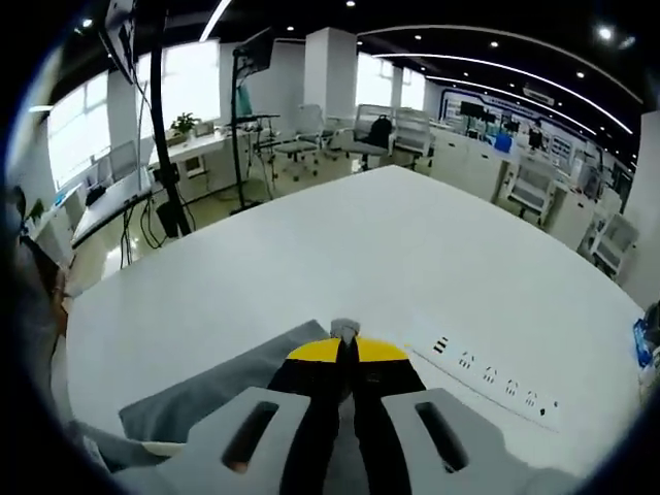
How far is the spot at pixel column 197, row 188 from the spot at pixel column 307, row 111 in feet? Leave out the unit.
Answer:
6.7
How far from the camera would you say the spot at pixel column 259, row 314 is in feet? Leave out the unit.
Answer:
0.9
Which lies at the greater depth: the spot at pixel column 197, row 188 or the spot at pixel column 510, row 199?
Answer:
spot at pixel column 197, row 188
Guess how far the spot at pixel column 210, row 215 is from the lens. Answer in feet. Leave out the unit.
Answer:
7.1
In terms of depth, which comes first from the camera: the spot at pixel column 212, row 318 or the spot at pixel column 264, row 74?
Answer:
spot at pixel column 212, row 318
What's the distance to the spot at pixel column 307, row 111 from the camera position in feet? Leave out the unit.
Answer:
9.7
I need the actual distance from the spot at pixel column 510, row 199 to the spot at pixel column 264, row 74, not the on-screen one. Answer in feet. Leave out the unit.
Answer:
16.0
